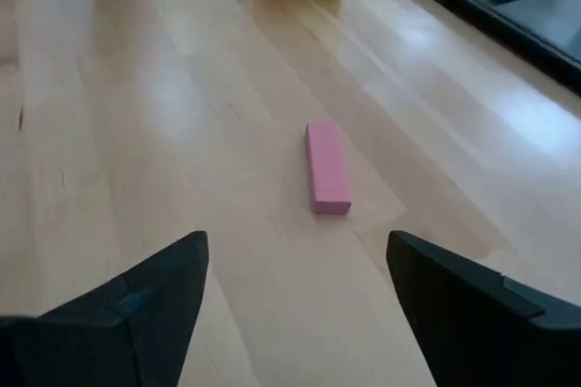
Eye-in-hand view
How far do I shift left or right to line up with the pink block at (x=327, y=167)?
1.3 in to the right
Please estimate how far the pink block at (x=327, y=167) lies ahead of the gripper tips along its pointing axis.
Approximately 5.5 in
